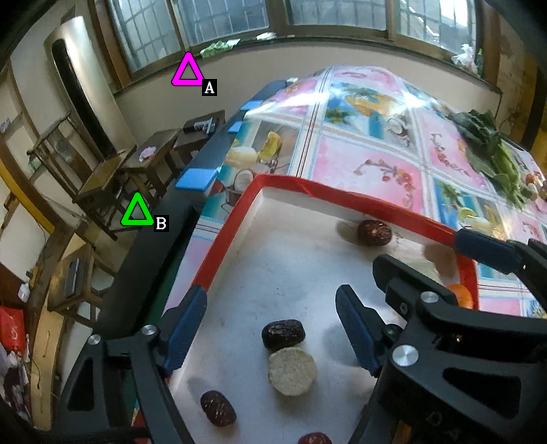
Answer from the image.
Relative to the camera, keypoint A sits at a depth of 883 millimeters.
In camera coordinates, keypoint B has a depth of 1311 millimeters.
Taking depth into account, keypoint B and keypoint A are 1018 millimeters apart.
